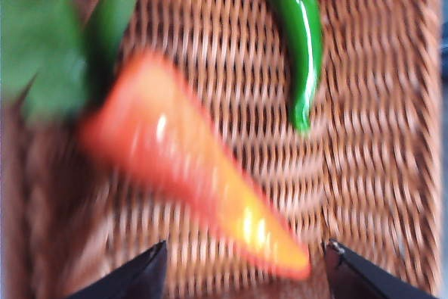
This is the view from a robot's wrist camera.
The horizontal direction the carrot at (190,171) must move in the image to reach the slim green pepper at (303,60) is right.
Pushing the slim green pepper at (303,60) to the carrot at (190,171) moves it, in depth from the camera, closer
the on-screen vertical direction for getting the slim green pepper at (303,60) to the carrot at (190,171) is down
